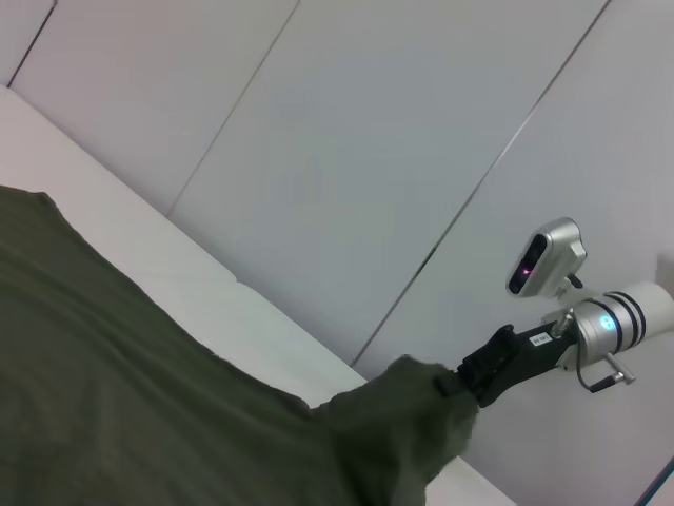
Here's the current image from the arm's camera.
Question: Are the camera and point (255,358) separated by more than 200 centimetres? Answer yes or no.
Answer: No.

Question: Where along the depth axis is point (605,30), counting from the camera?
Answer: 84.3 centimetres.

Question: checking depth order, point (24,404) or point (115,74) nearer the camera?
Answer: Point (24,404).

